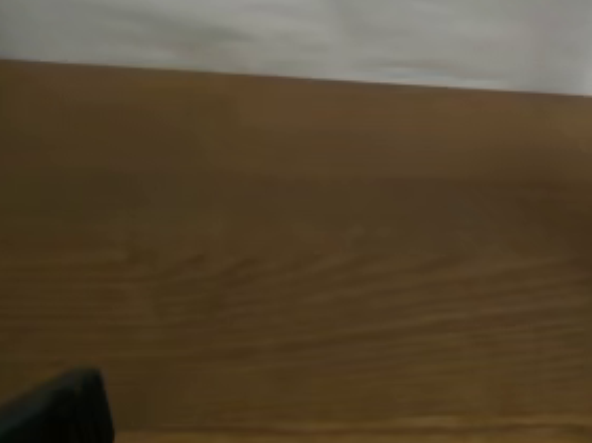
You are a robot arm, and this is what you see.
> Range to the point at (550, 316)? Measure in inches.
The camera is 14.7 inches from the point at (550, 316).
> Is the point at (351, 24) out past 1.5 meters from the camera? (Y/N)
N
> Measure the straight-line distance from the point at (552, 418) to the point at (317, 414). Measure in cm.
Best guess: 11.0 centimeters.
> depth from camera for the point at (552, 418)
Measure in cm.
Approximately 31.6 centimeters.
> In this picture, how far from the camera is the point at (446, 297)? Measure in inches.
About 15.2 inches from the camera.
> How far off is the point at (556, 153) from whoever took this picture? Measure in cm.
I'd estimate 53.2 centimeters.
